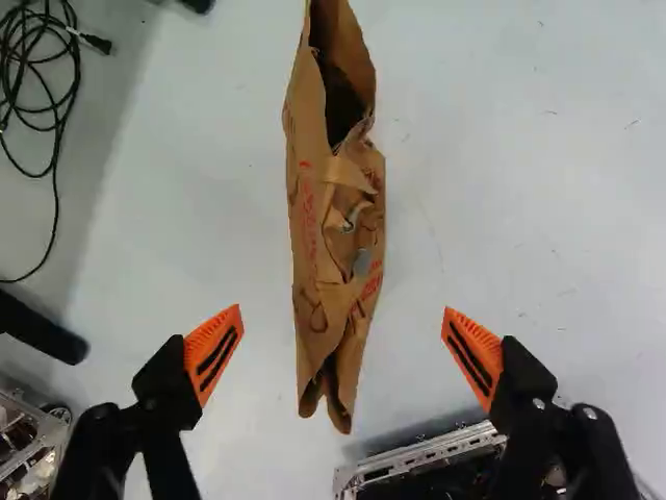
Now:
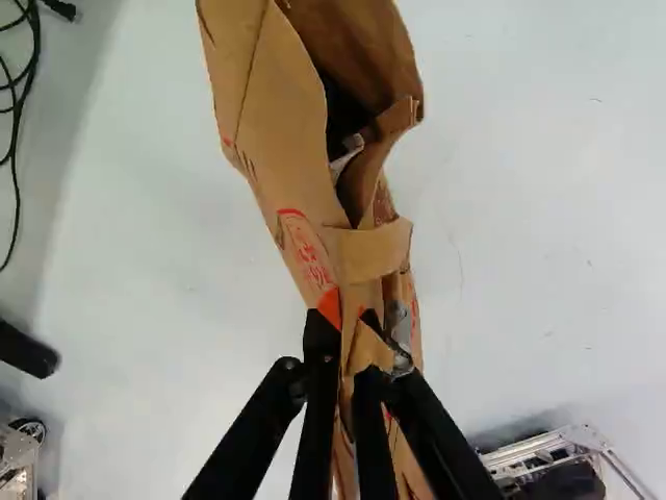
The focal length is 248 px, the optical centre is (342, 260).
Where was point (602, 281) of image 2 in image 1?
[566, 268]
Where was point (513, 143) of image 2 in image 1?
[481, 150]
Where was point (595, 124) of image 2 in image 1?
[552, 132]
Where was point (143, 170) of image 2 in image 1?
[169, 178]
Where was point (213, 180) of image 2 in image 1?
[229, 186]
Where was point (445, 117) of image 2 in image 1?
[423, 130]
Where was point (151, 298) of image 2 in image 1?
[173, 289]
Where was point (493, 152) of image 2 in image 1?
[465, 158]
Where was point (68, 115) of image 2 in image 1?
[104, 131]
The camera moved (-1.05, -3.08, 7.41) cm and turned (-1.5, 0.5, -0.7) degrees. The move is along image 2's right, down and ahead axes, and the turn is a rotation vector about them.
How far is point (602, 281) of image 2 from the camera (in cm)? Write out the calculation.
Same point in image 1: (566, 268)
Lens distortion: too large to triangulate
Estimated depth ≈ 44.9 cm
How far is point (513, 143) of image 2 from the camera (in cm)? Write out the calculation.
Same point in image 1: (481, 150)
Lens distortion: small
With the camera's turn undone = (481, 150) rotated by (1.5, -0.5, 0.7) degrees = (481, 144)
Shift in x = 481 − 513 = -32 px
Pixels from centre = 481 − 342 = 139 px
Depth = (focal length × move right − pixels from centre × move ahead) / shift = (248 × (-1.05) − 139 × 7.41) / (-32) = (-260.4 − 1029.99) / (-32) = -1290.39 / (-32) = 40.3 cm
